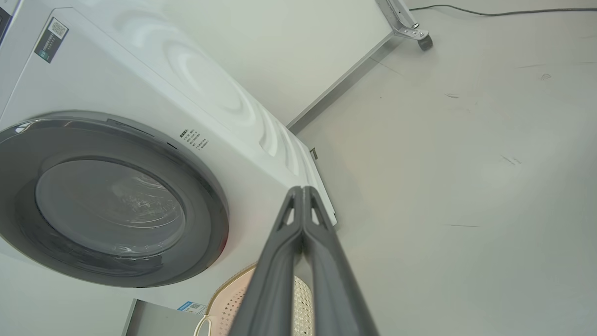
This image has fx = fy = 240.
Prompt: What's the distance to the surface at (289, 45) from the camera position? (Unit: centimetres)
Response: 96.7 cm

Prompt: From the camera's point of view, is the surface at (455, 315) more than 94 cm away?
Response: No

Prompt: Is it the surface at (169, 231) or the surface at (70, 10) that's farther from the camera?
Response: The surface at (169, 231)

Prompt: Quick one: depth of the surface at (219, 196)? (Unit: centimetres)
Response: 48.4 cm

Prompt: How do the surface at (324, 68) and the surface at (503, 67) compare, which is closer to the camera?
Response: The surface at (503, 67)

